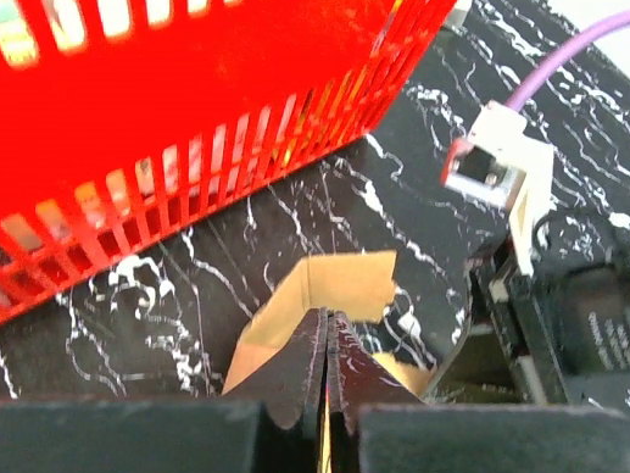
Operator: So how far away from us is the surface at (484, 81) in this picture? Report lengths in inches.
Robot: 19.2
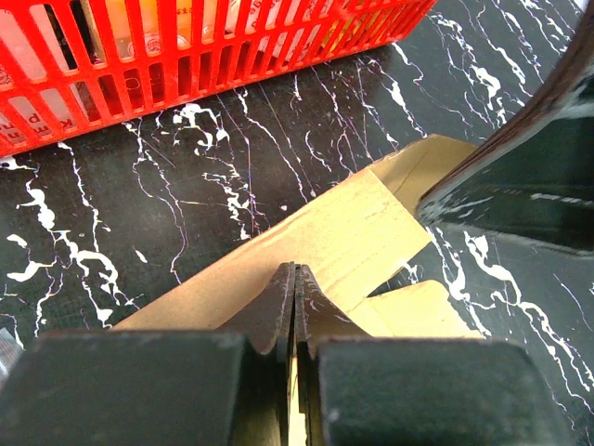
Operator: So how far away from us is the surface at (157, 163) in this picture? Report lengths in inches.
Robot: 9.9
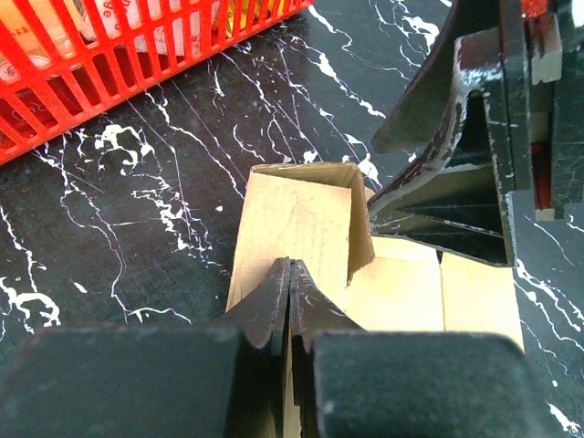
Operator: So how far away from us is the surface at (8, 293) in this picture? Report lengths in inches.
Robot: 8.5
